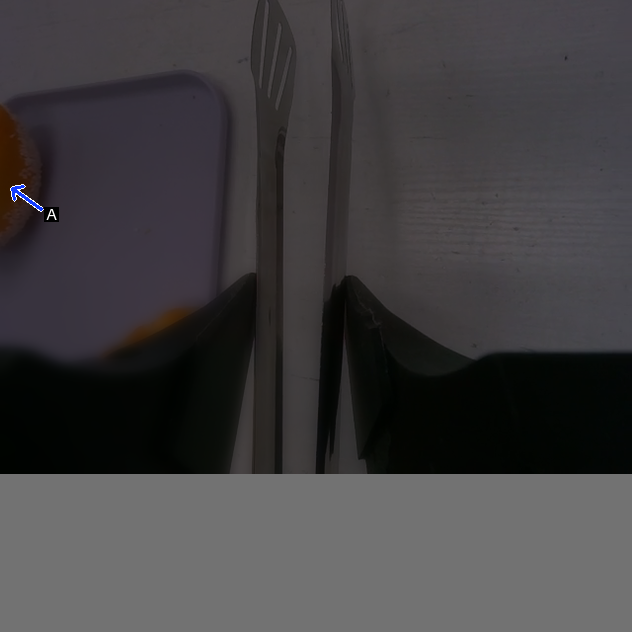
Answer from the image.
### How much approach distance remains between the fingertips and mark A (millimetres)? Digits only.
113

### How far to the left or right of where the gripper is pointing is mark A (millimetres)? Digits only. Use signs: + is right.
-205

